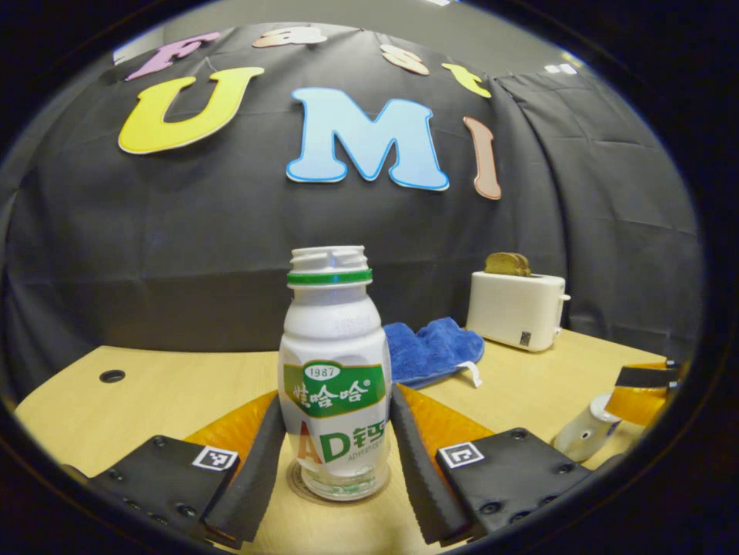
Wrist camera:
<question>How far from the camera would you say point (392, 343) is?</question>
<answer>408mm</answer>
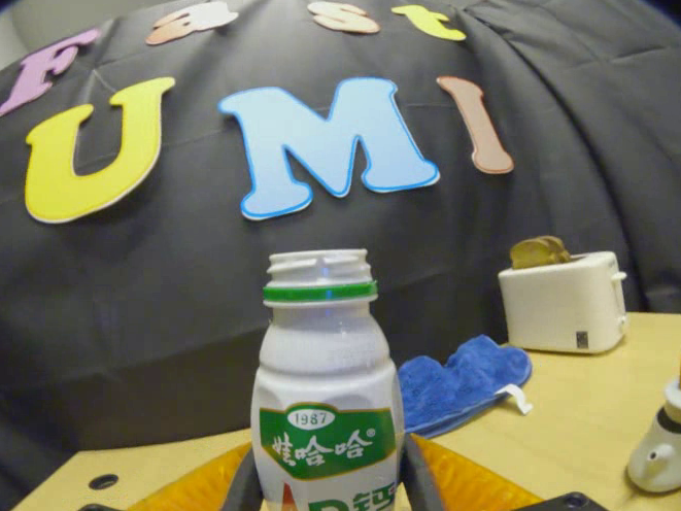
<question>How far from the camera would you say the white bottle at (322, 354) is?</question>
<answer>98mm</answer>
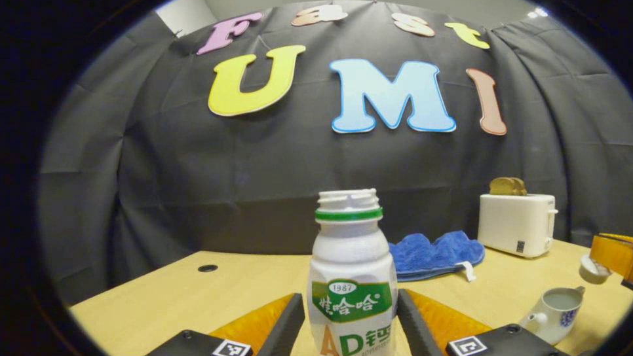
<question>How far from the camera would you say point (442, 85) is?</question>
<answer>570mm</answer>
